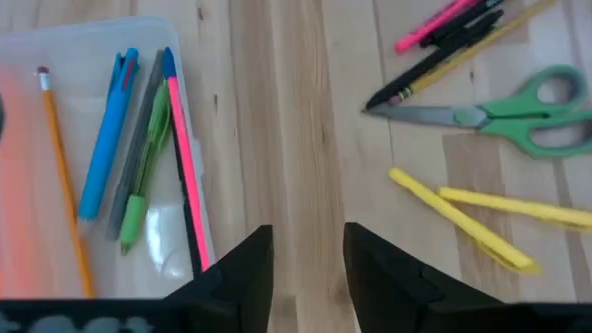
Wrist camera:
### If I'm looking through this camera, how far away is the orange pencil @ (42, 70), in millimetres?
246 millimetres

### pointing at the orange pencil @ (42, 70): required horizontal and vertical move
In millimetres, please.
Left by 196 millimetres; up by 53 millimetres

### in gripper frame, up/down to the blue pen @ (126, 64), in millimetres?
Up by 57 millimetres

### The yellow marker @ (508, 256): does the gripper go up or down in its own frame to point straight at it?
Down

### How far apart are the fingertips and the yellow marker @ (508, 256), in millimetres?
213 millimetres

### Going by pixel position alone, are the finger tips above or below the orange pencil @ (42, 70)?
Below

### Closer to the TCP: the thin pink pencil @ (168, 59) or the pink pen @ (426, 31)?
The thin pink pencil

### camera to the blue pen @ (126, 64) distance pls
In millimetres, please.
245 millimetres

